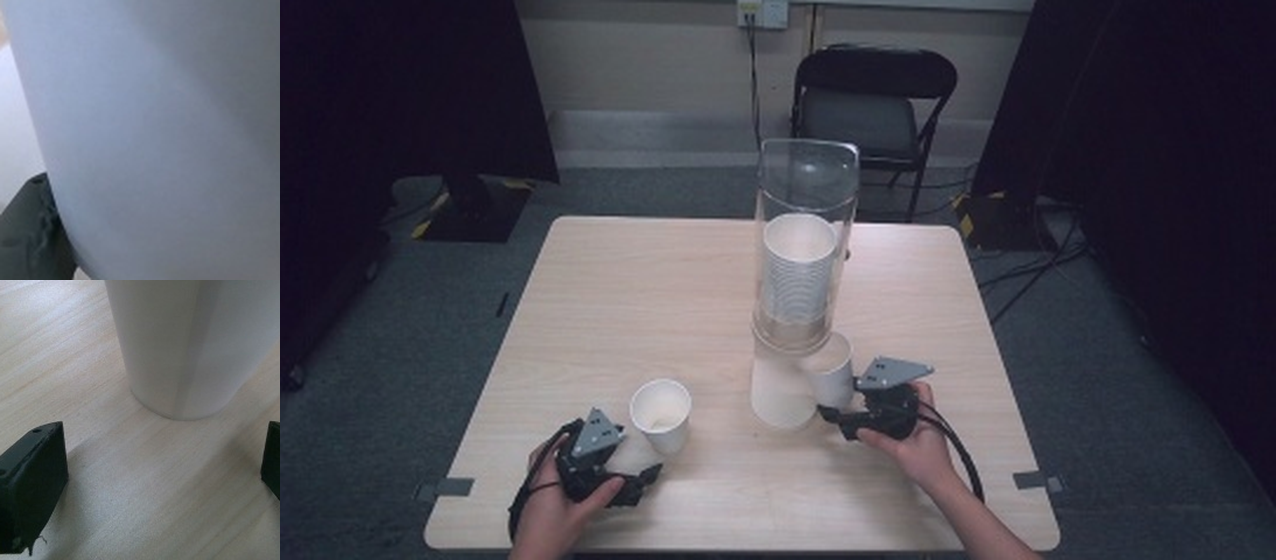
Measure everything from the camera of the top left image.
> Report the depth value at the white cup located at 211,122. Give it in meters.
0.049
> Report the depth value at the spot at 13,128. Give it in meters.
0.157
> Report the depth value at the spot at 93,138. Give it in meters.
0.055
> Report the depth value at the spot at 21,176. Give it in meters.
0.144
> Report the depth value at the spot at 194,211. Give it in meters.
0.058
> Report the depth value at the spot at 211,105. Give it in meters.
0.047
